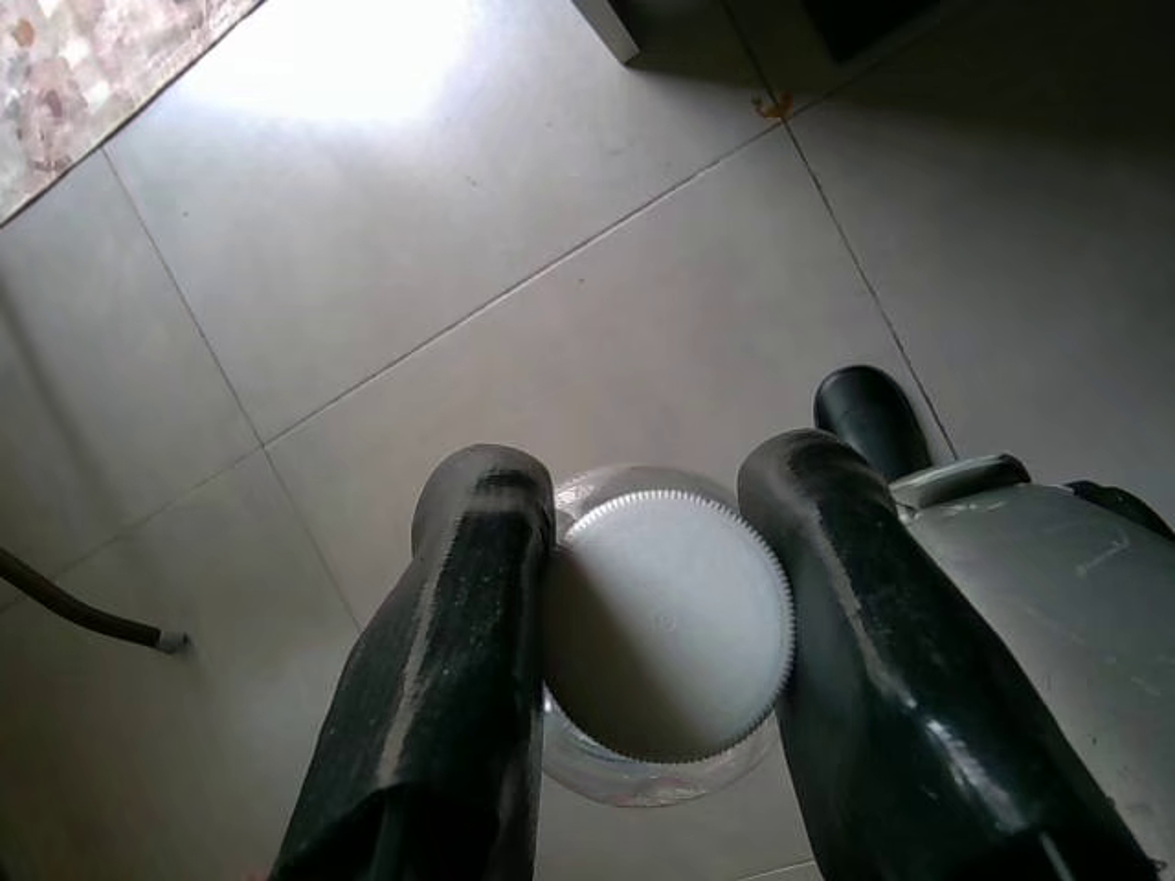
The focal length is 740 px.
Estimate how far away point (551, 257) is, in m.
0.646
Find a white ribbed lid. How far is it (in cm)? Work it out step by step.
Pixel: (667, 601)
Edge pixels: (667, 490), (667, 760)
Span in the image = 760 - 490 = 270 px
Real span ≈ 2.7 cm
Depth = focal length * real span / span in the image = 740 * 2.7 / 270 = 7.4 cm
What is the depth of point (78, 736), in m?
0.939
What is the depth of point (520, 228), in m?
0.649
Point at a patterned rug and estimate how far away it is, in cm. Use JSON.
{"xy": [83, 63], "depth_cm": 74.2}
